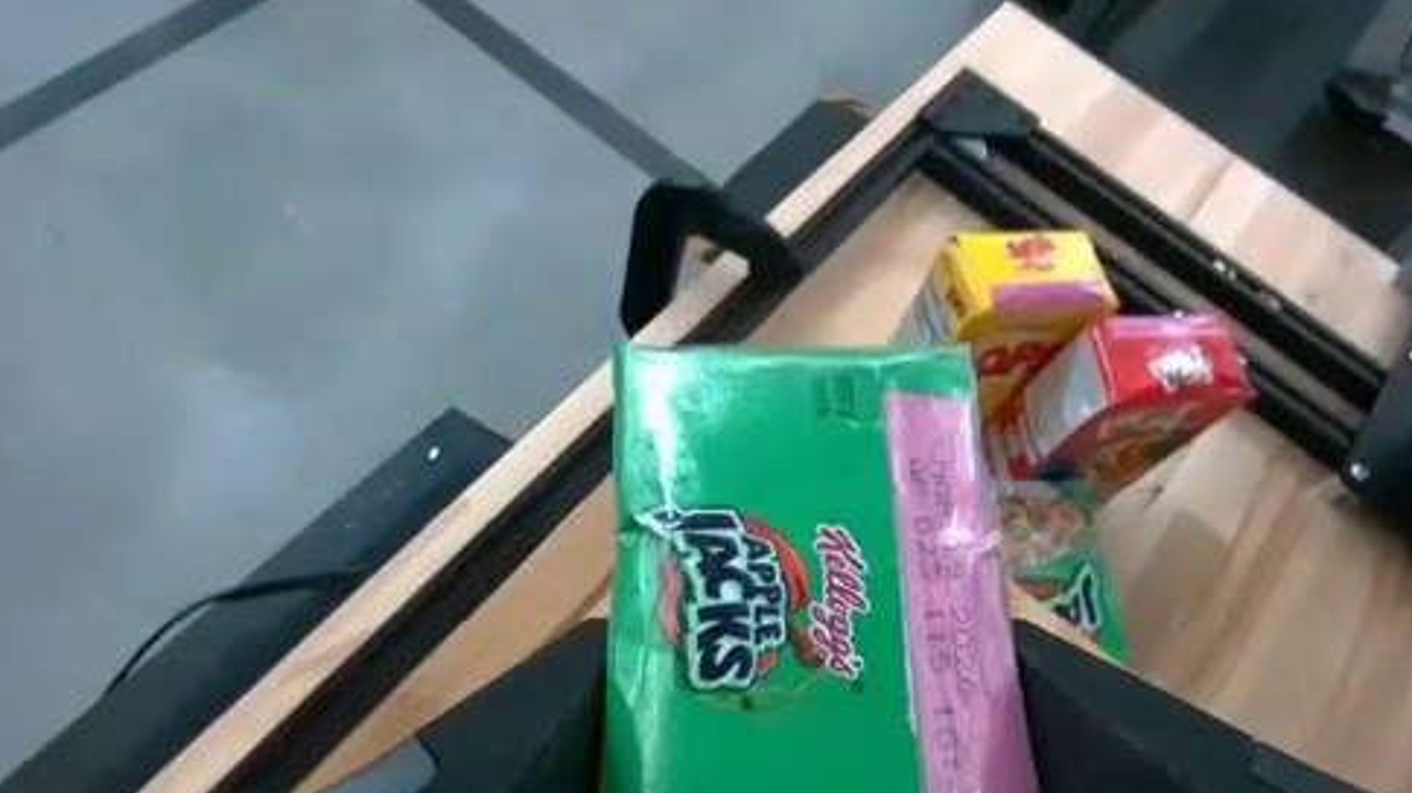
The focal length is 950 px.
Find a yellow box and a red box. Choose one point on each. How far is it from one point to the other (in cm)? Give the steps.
Yellow box: at (1010, 298), depth ≈ 40.7 cm
Red box: at (1147, 377), depth ≈ 40.1 cm
Offset across the image ≈ 6.7 cm
Depth offset = 40.7 - 40.1 = 0.6 cm
Straight-line distance = √(offset across the image² + depth offset²) = √(6.7² + 0.6²) = 6.7 cm
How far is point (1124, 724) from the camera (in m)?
0.08
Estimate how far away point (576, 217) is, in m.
1.60
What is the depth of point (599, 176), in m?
1.64
